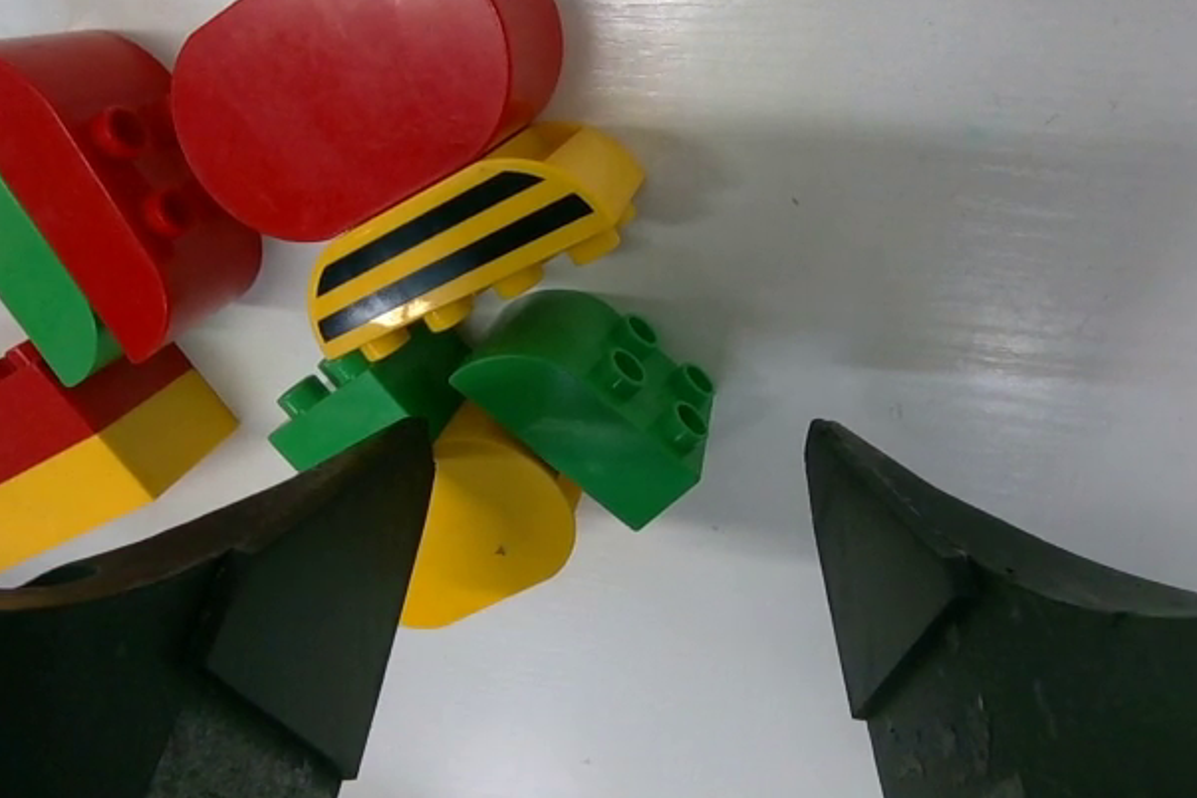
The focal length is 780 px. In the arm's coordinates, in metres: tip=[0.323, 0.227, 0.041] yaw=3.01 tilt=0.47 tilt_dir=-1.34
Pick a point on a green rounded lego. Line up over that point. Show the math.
Green rounded lego: pixel (590, 403)
Spot straight below the gripper: (615, 437)
Error right in the image ≈ -0.004 m
Error up in the image ≈ 0.010 m
Image right, in the arm's axes = (cos(yaw), sin(yaw)) = (cos(3.01), sin(3.01)) = (-0.991, 0.131)
Image up, in the arm's axes = (-sin(yaw), cos(yaw)) = (-0.131, -0.991)
Move = error right × image right + error up × image up = -0.004 × (-0.991, 0.131) + 0.010 × (-0.131, -0.991) = (0.003, -0.010) m
Target = tip + move = (0.323, 0.227) + (0.003, -0.010) = (0.326, 0.217) m
Length of the move = √(0.003² + (-0.010)²) = 0.010 m
Lined up already (within 0.02 m)? 0.010 < 0.02, so yes
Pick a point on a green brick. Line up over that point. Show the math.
Green brick: pixel (352, 407)
Spot straight below the gripper: (615, 437)
Error right in the image ≈ -0.052 m
Error up in the image ≈ 0.004 m
Image right, in the arm's axes = (cos(yaw), sin(yaw)) = (cos(3.01), sin(3.01)) = (-0.991, 0.131)
Image up, in the arm's axes = (-sin(yaw), cos(yaw)) = (-0.131, -0.991)
Move = error right × image right + error up × image up = -0.052 × (-0.991, 0.131) + 0.004 × (-0.131, -0.991) = (0.051, -0.011) m
Target = tip + move = (0.323, 0.227) + (0.051, -0.011) = (0.374, 0.216) m
Length of the move = √(0.051² + (-0.011)²) = 0.052 m
Lined up already (within 0.02 m)? 0.052 ≥ 0.02, so no
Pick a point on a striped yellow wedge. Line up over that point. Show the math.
Striped yellow wedge: pixel (459, 245)
Spot straight below the gripper: (615, 437)
Error right in the image ≈ -0.025 m
Error up in the image ≈ 0.039 m
Image right, in the arm's axes = (cos(yaw), sin(yaw)) = (cos(3.01), sin(3.01)) = (-0.991, 0.131)
Image up, in the arm's axes = (-sin(yaw), cos(yaw)) = (-0.131, -0.991)
Move = error right × image right + error up × image up = -0.025 × (-0.991, 0.131) + 0.039 × (-0.131, -0.991) = (0.020, -0.042) m
Target = tip + move = (0.323, 0.227) + (0.020, -0.042) = (0.343, 0.185) m
Length of the move = √(0.020² + (-0.042)²) = 0.047 m
Lined up already (within 0.02 m)? 0.047 ≥ 0.02, so no
